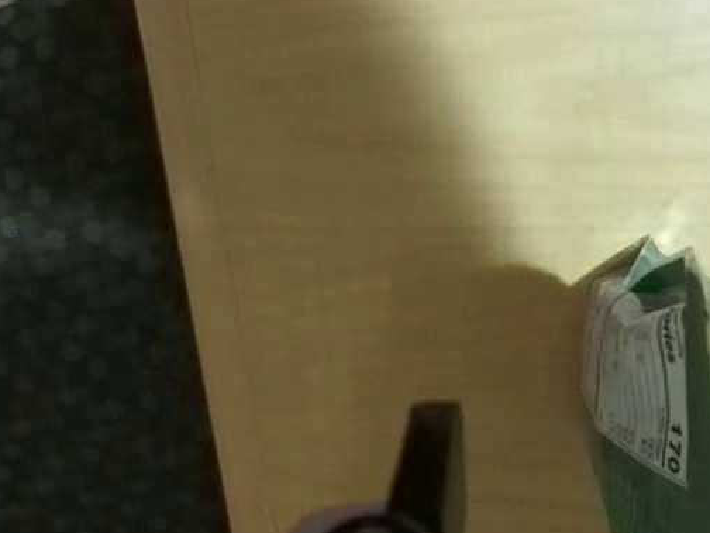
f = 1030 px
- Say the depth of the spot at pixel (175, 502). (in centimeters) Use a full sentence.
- The z-distance from the camera to the spot at pixel (175, 502) is 76.0 cm.
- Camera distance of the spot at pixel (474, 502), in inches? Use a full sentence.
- The distance from the camera to the spot at pixel (474, 502) is 16.1 in.
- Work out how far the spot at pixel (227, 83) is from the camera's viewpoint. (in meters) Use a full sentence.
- Along the camera's viewing axis, the spot at pixel (227, 83) is 0.398 m out.
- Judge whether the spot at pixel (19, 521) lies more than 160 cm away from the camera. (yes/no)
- No
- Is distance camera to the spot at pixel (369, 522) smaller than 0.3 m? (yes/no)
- Yes
